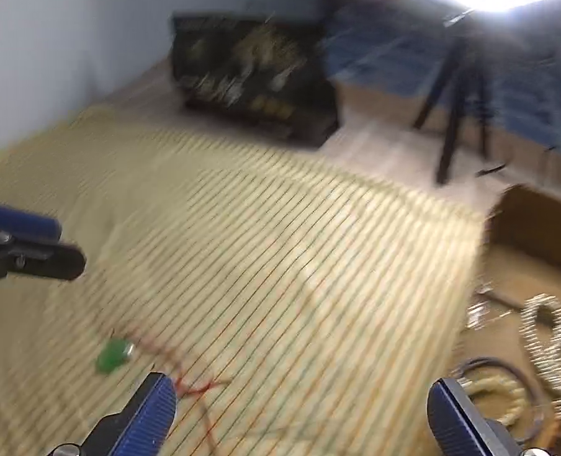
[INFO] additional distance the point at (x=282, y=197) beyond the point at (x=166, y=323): 104 mm
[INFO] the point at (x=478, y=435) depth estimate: 71 mm
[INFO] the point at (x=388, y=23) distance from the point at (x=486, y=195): 870 mm
